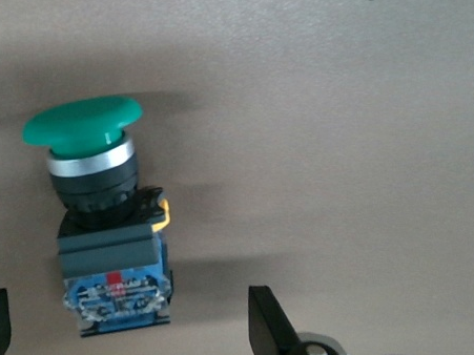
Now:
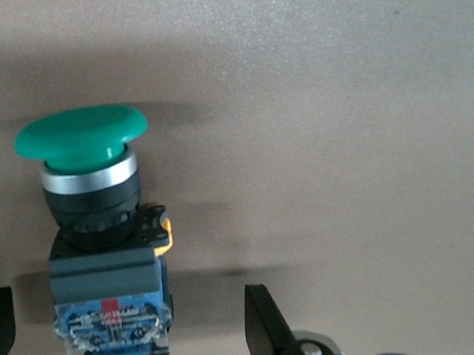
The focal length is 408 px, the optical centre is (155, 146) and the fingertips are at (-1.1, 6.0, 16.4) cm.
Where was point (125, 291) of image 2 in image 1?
[127, 264]
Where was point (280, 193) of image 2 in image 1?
[270, 173]
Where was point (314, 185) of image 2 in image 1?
[302, 164]
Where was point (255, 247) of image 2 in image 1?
[249, 224]
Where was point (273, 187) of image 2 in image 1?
[263, 168]
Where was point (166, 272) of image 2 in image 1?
[166, 250]
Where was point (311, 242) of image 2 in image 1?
[302, 218]
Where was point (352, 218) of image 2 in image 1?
[339, 195]
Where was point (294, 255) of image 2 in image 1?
[286, 231]
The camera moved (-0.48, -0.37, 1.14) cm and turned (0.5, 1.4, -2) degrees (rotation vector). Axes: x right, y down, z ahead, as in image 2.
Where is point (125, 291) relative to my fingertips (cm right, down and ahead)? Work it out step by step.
Same point in image 1: (127, 264)
Lens distortion: small
Corrected for the turn = (127, 264) rotated by (-0.5, -1.4, 2) degrees = (113, 267)
Shift in y = 267 - 291 = -24 px
Pixels from centre = 267 - 146 = 121 px
Depth = (focal length * move down - pixels from centre * move ahead) / shift = (408 * (-0.37) - 121 * 1.14) / (-24) = (-150.96 - 137.94) / (-24) = -288.9 / (-24) = 12.0 cm
Right of the camera = (x - centre x) * depth / focal length = (125 - 155) * 12.0 / 408 = -0.9 cm
Down from the camera = (y - centre y) * depth / focal length = (291 - 146) * 12.0 / 408 = 4.3 cm
Offset = (right, down, depth) - fingertips = (-0.9, 4.3, 12.0) - (-1.1, 6.0, 16.4) = (0.2, -1.7, -4.4) cm
Between the fingers? no
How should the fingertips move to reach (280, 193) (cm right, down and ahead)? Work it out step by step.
Same point in image 1: (270, 173)
Lens distortion: small
Corrected for the turn = (270, 173) rotated by (-0.5, -1.4, 2) degrees = (258, 180)
Shift in x = 258 - 280 = -22 px
Pixels from centre = 258 - 155 = 103 px
Depth = (focal length * move right - pixels from centre * move ahead) / shift = (408 * (-0.48) - 103 * 1.14) / (-22) = (-195.84 - 117.42) / (-22) = -313.26 / (-22) = 14.2 cm
Right of the camera = (x - centre x) * depth / focal length = (280 - 155) * 14.2 / 408 = 4.4 cm
Down from the camera = (y - centre y) * depth / focal length = (193 - 146) * 14.2 / 408 = 1.6 cm
Offset = (right, down, depth) - fingertips = (4.4, 1.6, 14.2) - (-1.1, 6.0, 16.4) = (5.5, -4.4, -2.2) cm
Between the fingers? no
